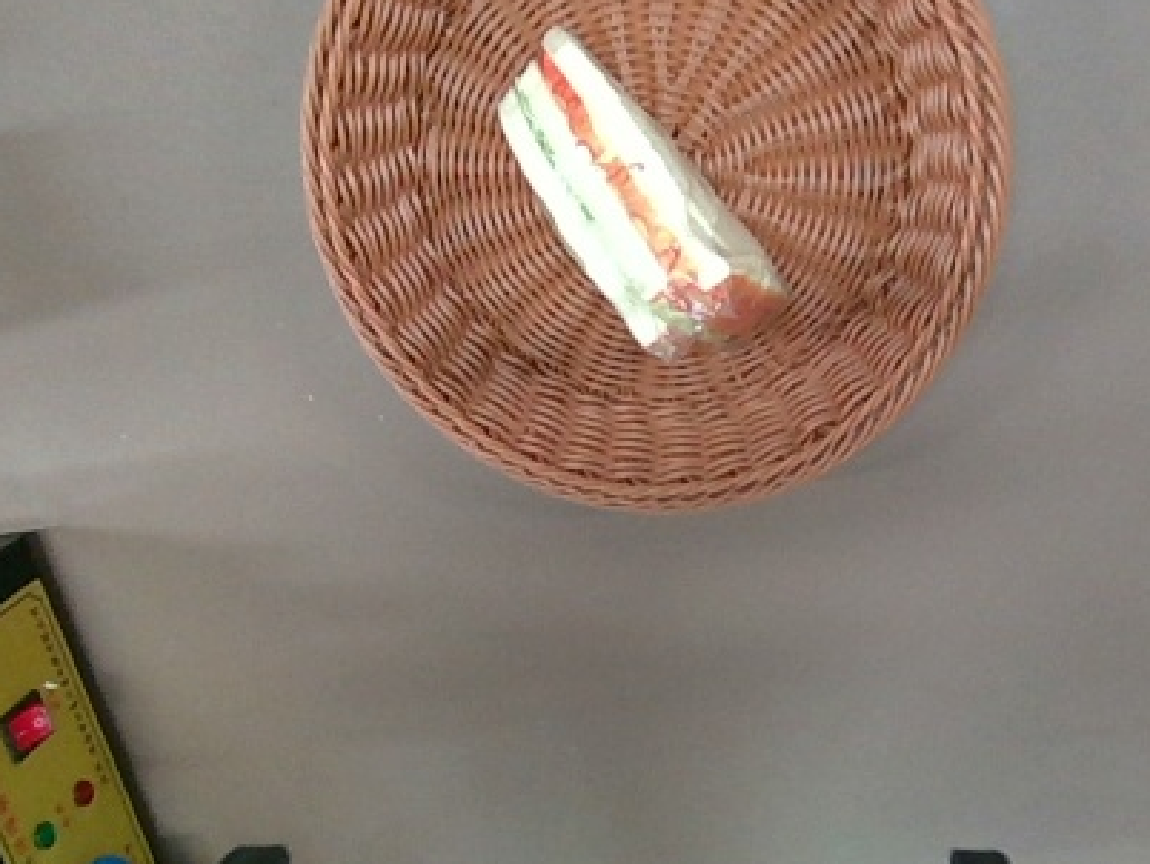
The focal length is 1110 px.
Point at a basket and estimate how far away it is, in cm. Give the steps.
Pixel: (404, 296)
Endpoints: (304, 160), (1008, 160)
Span in the image = 1008 − 304 = 704 px
Actual span ≈ 29.3 cm
Distance from the camera = focal length × actual span ÷ span in the image = 1110 × 29.3 ÷ 704 = 46.2 cm
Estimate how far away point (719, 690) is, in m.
0.614
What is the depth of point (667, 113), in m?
0.491
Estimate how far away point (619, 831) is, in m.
0.655
